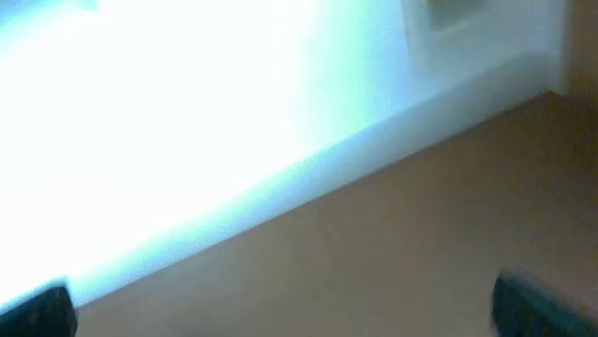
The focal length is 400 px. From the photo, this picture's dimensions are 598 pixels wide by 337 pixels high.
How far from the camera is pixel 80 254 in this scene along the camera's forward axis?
58.4cm

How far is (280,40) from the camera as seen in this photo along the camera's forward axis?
50.0 cm

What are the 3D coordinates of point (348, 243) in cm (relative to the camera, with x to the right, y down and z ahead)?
(6.2, 9.4, 52.0)

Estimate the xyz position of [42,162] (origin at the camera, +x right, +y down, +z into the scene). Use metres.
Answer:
(-0.319, -0.008, 0.478)

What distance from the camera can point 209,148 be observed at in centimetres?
55.8

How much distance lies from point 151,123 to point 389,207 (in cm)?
32.8

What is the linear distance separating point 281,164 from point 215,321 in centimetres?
24.6

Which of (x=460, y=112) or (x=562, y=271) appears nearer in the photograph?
(x=562, y=271)

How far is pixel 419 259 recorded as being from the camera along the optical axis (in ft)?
1.580

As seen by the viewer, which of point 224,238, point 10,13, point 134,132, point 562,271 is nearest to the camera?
point 10,13

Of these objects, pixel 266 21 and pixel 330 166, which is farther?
pixel 330 166

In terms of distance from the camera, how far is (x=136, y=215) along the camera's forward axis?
1.903 ft

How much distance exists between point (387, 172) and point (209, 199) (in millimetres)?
267

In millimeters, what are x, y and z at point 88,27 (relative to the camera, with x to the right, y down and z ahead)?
(-224, -150, 409)

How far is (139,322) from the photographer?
1.686 ft

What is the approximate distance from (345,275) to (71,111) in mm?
378

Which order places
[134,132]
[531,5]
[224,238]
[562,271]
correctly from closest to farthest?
1. [562,271]
2. [134,132]
3. [224,238]
4. [531,5]

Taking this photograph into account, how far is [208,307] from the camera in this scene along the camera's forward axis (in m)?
0.506

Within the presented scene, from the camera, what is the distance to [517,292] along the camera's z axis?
89 millimetres

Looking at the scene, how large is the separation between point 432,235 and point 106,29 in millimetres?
440

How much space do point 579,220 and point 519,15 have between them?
326 millimetres

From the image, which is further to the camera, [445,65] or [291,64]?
[445,65]

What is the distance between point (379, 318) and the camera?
445mm
